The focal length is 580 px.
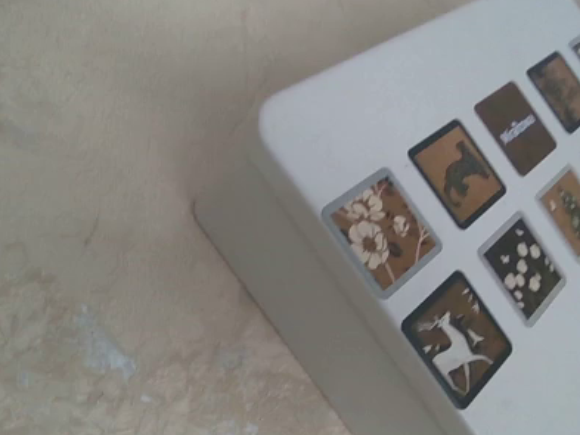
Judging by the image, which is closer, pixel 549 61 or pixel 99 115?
pixel 99 115

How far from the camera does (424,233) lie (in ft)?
0.711

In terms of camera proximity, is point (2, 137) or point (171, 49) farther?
point (171, 49)

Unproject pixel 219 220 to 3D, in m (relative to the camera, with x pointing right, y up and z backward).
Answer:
(-0.030, -0.002, -0.254)

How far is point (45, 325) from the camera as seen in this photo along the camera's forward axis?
229 millimetres

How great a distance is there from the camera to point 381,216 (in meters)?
0.211

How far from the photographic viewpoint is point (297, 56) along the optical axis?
337mm

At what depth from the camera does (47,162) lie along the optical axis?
9.99 inches

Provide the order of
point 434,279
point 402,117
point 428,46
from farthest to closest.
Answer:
point 428,46 > point 402,117 > point 434,279

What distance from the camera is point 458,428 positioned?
19.9cm

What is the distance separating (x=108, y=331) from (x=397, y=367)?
0.118 m

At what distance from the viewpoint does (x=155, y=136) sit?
280 mm

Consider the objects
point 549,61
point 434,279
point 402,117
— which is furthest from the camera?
point 549,61

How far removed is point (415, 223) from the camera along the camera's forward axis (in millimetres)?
217

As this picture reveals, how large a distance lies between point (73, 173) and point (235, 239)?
7.5cm

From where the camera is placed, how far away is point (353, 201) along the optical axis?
208 millimetres

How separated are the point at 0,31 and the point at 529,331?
26.0 cm

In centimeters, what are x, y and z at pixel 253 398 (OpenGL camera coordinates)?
(-1.6, -8.0, -25.3)

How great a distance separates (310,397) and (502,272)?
0.345ft

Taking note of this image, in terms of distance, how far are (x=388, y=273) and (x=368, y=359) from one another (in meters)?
0.039

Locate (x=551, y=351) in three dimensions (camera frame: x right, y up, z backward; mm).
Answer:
(107, -55, -224)

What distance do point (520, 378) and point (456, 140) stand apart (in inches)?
3.97

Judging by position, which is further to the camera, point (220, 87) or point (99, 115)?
point (220, 87)
